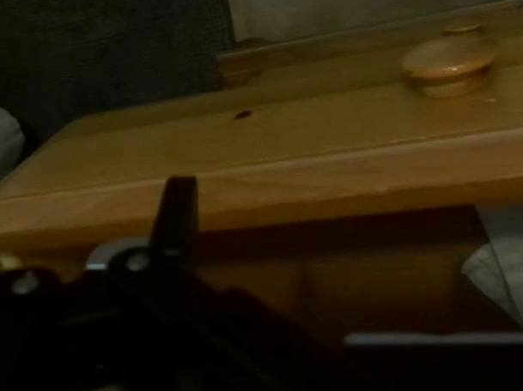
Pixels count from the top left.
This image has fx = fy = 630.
For a two-finger grasp, how wide is the round pale knob located at 447,63?
1) 2 cm 2) 3 cm 3) 4 cm
3
Give me the range from the camera to the round pale knob located at 447,63.
1) 20 cm 2) 57 cm 3) 40 cm 4) 28 cm
4
